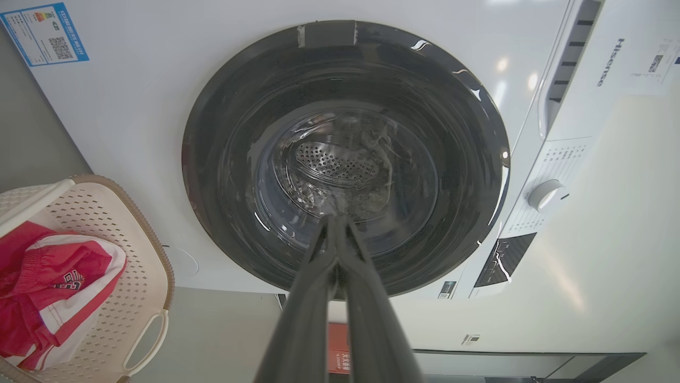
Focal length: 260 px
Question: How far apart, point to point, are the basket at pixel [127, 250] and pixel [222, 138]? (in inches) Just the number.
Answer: 11.4

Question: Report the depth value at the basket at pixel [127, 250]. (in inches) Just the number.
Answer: 18.4

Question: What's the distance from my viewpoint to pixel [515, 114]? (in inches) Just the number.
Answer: 14.6

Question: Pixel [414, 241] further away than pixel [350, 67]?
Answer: yes

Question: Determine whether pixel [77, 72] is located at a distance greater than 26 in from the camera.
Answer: no

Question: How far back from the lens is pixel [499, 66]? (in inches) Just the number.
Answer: 13.0

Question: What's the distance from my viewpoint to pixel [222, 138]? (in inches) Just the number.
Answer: 15.9

